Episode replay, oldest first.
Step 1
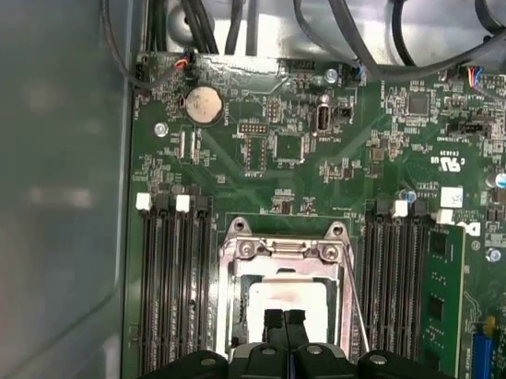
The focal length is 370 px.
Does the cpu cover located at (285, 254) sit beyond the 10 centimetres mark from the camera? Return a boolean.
true

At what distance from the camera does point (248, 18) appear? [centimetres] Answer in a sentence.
Point (248, 18) has a depth from the camera of 22.1 centimetres.

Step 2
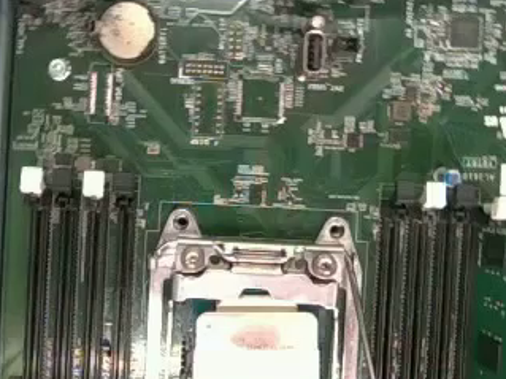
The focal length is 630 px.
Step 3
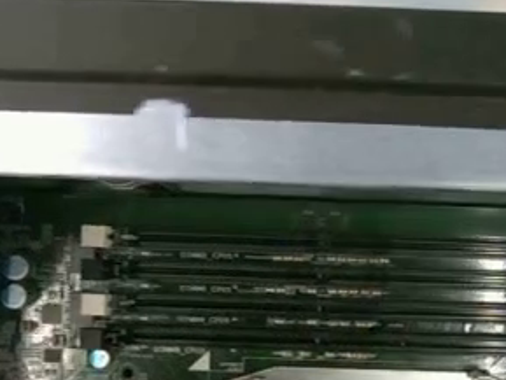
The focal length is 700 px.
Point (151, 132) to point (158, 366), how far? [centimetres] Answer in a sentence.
The 3D distance between point (151, 132) and point (158, 366) comes to 15.7 centimetres.

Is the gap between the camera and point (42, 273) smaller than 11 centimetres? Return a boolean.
false

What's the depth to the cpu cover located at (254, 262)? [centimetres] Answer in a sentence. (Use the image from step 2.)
The depth of the cpu cover located at (254, 262) is 22.1 centimetres.

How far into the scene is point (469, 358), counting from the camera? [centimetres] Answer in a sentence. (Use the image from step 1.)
Measured from the camera, point (469, 358) is 20.9 centimetres away.

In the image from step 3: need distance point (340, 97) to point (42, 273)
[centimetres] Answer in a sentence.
The direct distance between point (340, 97) and point (42, 273) works out to 16.6 centimetres.

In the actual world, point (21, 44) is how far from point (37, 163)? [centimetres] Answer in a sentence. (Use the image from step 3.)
The actual distance between point (21, 44) and point (37, 163) is close to 1.2 centimetres.

